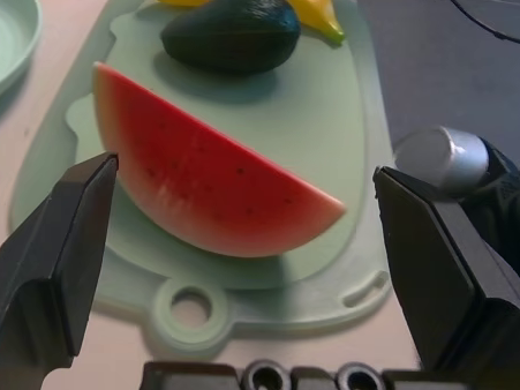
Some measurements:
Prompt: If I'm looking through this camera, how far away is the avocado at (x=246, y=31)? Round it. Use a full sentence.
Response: From where the picture was taken, the avocado at (x=246, y=31) is about 10 inches away.

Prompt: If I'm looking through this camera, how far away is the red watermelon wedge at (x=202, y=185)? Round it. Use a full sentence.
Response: From where the picture was taken, the red watermelon wedge at (x=202, y=185) is about 7 inches away.

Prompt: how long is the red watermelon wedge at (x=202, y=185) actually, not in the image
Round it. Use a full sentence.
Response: Based on the photo, the length of the red watermelon wedge at (x=202, y=185) is estimated at 4 inches.

